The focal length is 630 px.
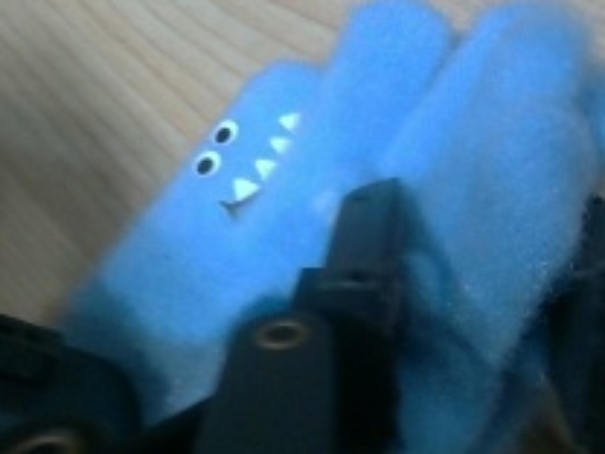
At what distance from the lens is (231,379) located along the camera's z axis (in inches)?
2.52

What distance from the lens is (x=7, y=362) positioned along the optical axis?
8.7 centimetres

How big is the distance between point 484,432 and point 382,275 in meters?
0.025

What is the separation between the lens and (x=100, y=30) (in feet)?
0.533

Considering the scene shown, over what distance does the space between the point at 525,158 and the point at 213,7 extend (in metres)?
0.102

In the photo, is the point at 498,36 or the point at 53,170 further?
the point at 53,170

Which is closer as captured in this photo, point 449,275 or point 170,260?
point 449,275

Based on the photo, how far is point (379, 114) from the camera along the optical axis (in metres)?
0.095

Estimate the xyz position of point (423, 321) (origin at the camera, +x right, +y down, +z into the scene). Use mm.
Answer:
(15, 12, 78)

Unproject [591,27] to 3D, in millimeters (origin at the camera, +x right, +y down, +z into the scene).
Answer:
(59, -40, 119)

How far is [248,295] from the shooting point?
0.093 metres

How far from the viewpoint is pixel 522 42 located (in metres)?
0.087

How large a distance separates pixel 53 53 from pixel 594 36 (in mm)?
127

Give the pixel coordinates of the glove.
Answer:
[417, 152]

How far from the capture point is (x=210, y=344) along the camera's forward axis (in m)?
0.093

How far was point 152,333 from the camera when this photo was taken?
97 mm

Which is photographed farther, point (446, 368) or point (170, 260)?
point (170, 260)

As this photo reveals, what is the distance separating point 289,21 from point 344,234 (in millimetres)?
81
